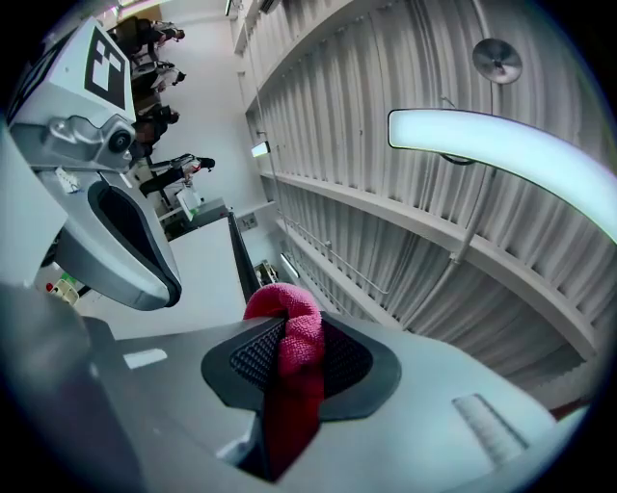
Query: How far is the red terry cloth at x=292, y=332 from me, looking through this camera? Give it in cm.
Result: Its depth is about 8.2 centimeters.
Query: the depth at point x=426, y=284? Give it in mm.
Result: Estimated at 1151 millimeters.
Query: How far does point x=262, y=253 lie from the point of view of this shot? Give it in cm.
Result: Roughly 486.2 centimeters from the viewpoint.
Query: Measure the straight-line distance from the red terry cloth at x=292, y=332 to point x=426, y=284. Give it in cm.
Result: It's about 161.6 centimeters.
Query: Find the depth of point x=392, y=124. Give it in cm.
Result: Its depth is about 53.2 centimeters.
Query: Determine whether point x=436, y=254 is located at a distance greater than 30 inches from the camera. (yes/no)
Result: Yes
